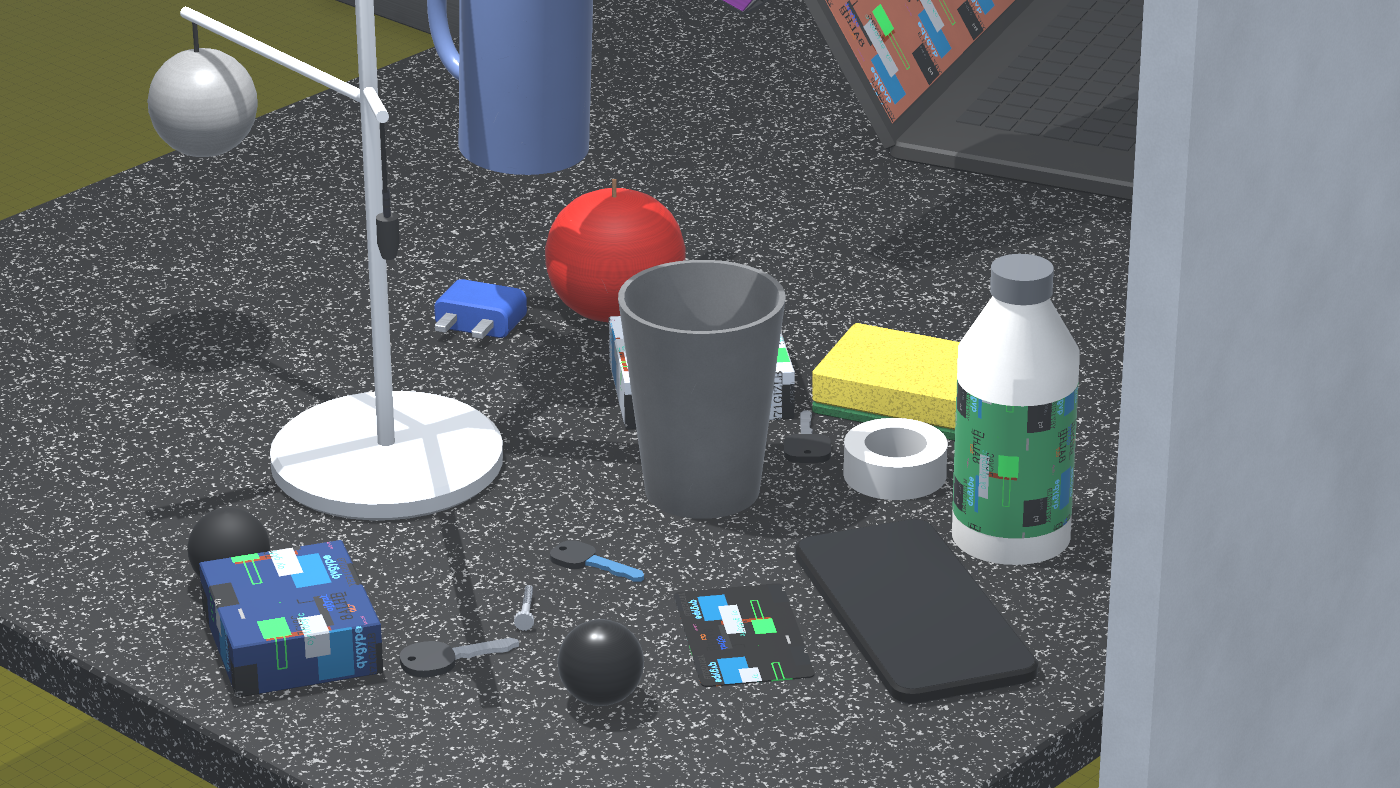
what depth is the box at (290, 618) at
The camera sees the box at (290, 618) at a depth of 169 cm.
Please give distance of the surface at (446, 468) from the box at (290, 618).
Between the surface at (446, 468) and the box at (290, 618), the distance is 18 cm.
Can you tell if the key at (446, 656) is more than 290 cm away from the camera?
no
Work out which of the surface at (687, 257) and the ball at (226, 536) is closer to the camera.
Of the two, the surface at (687, 257) and the ball at (226, 536), the one nearest the camera is the ball at (226, 536).
